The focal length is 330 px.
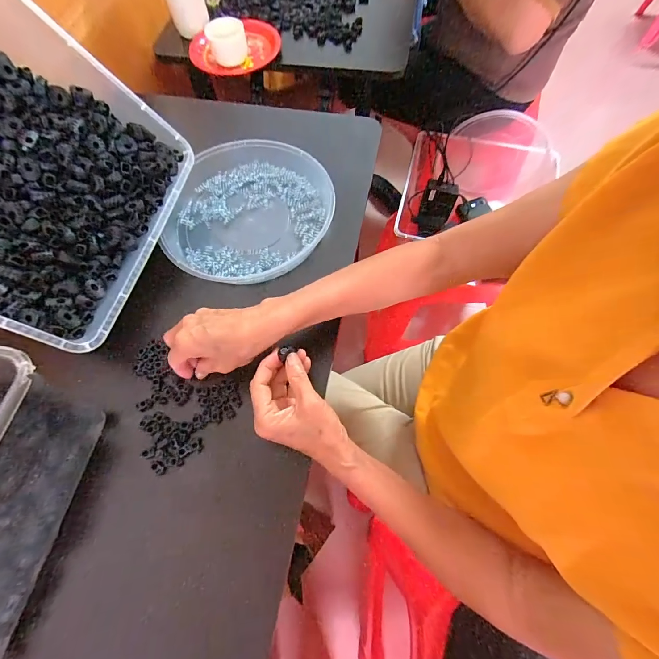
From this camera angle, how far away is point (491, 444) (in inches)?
11.30

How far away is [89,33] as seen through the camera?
570mm

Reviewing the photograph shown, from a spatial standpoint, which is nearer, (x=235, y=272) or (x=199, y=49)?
(x=235, y=272)

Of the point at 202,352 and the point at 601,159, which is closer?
the point at 601,159

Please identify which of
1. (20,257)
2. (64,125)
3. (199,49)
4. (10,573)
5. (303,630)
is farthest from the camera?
(303,630)

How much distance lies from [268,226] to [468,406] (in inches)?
13.53

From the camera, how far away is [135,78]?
64.6cm

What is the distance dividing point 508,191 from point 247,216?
2.273 ft

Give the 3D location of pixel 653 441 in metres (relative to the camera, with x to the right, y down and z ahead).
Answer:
(0.165, 0.057, 0.170)

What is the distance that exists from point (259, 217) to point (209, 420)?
0.28 meters

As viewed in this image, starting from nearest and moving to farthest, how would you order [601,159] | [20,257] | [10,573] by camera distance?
[601,159]
[10,573]
[20,257]

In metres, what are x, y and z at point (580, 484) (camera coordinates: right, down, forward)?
(0.155, 0.096, 0.206)

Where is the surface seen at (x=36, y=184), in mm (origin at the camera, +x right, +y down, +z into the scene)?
(-313, -155, 356)

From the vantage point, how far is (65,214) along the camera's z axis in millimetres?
365

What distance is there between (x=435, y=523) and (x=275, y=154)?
0.51 m

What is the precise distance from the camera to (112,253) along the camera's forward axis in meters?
0.39

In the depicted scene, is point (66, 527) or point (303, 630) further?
point (303, 630)

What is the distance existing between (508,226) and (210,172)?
1.364 feet

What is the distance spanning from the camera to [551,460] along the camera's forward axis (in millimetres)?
226

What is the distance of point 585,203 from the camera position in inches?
8.98

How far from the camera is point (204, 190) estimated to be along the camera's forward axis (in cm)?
49.4

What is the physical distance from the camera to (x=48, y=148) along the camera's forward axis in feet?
1.18

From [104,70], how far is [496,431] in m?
0.55
